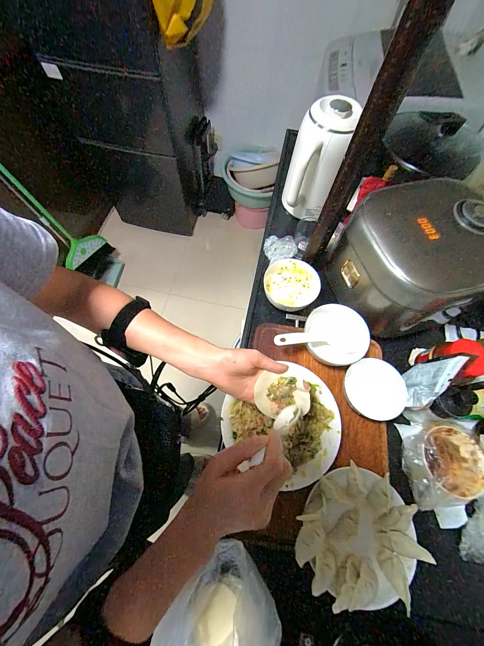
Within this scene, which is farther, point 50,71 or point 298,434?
point 50,71

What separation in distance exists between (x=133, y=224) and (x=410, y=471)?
1.987m

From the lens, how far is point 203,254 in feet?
7.091

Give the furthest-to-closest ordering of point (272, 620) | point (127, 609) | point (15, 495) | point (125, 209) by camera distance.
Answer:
point (125, 209) > point (272, 620) > point (127, 609) > point (15, 495)

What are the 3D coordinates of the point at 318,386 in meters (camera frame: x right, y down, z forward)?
(0.140, 0.116, 0.475)

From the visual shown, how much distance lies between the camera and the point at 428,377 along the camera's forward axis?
19.22 inches

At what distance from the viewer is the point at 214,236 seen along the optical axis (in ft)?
6.712

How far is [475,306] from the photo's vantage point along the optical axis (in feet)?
1.988

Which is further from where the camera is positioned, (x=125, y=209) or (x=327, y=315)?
(x=125, y=209)

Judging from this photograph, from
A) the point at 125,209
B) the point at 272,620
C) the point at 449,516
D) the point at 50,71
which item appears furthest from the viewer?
the point at 125,209

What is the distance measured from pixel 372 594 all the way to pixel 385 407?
26.8cm

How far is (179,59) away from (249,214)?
86.3cm

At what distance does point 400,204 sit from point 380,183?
0.089 metres

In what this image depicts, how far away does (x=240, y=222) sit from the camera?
189.2cm

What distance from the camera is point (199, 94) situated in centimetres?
151.1

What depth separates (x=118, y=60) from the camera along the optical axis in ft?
3.220

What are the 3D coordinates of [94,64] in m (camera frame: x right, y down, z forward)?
(-0.561, -0.981, 0.983)

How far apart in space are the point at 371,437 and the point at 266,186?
4.864 ft

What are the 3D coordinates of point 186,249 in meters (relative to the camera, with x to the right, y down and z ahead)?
(-0.413, -0.547, 1.929)

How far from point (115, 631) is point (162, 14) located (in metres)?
1.520

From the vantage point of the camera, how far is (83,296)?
1.087 feet

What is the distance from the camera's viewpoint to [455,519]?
0.462 meters

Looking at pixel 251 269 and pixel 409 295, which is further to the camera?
pixel 251 269
